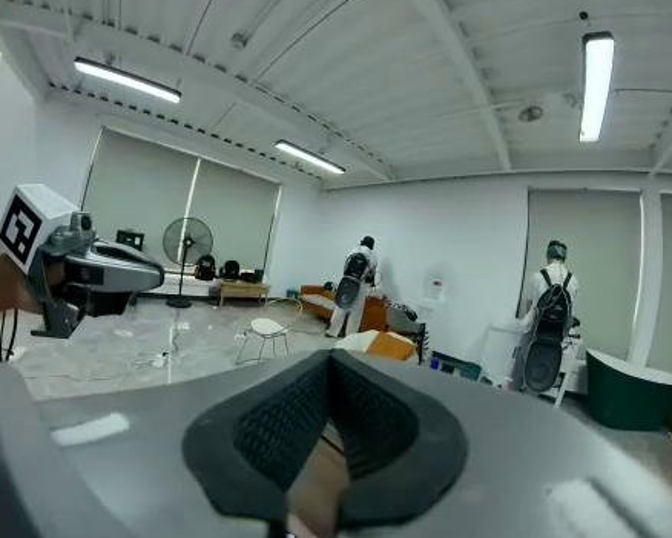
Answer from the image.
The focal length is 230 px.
the surface at (464, 161) vs the surface at (453, 45) nearer	the surface at (453, 45)
the surface at (510, 127) vs the surface at (352, 137) closest	the surface at (510, 127)
measured distance the surface at (453, 45) to the surface at (184, 192)	4.29 meters
